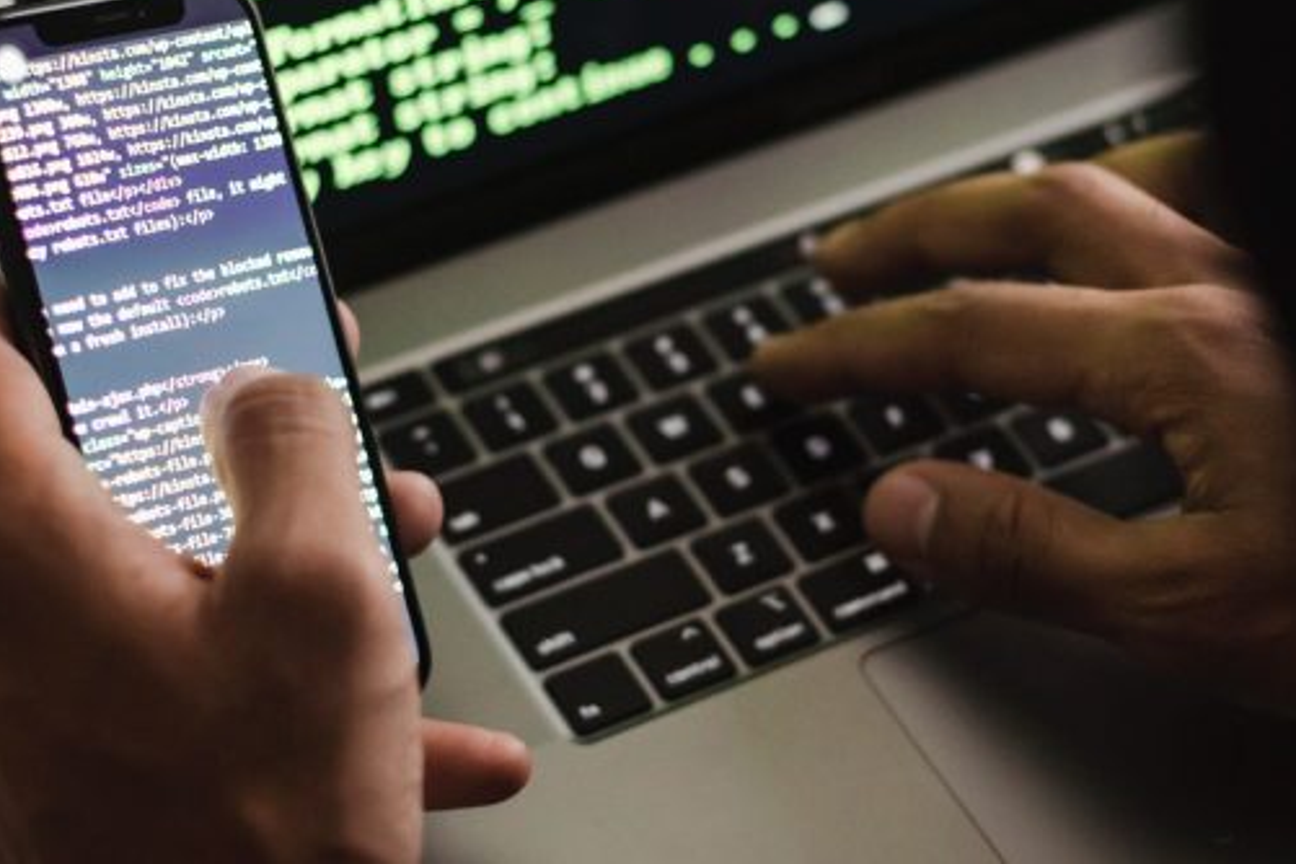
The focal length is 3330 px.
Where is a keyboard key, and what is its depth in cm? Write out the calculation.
Position in the image: (604, 611)
Edge pixels: (513, 642), (694, 578)
Size in the image = sqrt((694 - 513)^2 + (642 - 578)^2) = 192 px
True size ≈ 3.9 cm
Depth = focal length * true size / size in the image = 3330 * 3.9 / 192 = 67.6 cm
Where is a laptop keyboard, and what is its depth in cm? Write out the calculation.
Position in the image: (707, 477)
Edge pixels: (443, 539), (1149, 446)
Size in the image = sqrt((1149 - 443)^2 + (539 - 446)^2) = 712 px
True size ≈ 15.1 cm
Depth = focal length * true size / size in the image = 3330 * 15.1 / 712 = 70.6 cm
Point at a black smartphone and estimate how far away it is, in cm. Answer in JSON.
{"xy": [156, 236], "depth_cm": 62.6}
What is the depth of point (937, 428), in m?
0.726
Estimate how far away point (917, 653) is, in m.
0.681
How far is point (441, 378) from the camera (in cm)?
72.6
